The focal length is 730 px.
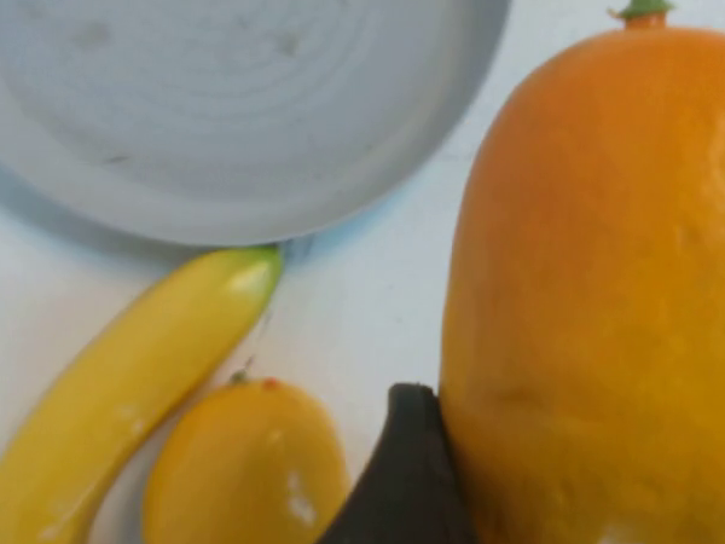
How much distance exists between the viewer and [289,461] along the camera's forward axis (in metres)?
0.21

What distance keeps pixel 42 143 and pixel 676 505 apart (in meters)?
0.23

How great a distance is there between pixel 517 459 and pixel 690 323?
0.03m

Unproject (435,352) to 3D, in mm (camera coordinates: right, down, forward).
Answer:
(25, 28, 253)

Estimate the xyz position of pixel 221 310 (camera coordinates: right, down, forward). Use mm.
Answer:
(-45, 12, 231)

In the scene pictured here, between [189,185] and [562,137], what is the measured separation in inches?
7.14

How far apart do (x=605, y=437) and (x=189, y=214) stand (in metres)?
0.19

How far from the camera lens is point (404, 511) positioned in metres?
0.08

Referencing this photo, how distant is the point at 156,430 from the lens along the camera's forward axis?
0.25 meters

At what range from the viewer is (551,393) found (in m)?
0.08

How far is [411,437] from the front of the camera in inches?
3.72

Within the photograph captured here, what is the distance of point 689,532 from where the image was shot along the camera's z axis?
0.08 metres

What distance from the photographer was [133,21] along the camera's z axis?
0.24 metres

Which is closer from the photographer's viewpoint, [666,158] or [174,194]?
[666,158]

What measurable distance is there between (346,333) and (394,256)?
1.24 inches

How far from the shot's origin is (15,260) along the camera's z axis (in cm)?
25.4

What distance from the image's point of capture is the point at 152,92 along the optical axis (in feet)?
0.79

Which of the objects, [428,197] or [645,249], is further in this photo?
[428,197]

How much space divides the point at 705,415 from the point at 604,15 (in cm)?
19.3

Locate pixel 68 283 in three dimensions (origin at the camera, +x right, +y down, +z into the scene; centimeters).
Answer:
(-10.2, 0.4, 25.4)

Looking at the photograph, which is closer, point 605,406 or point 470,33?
point 605,406
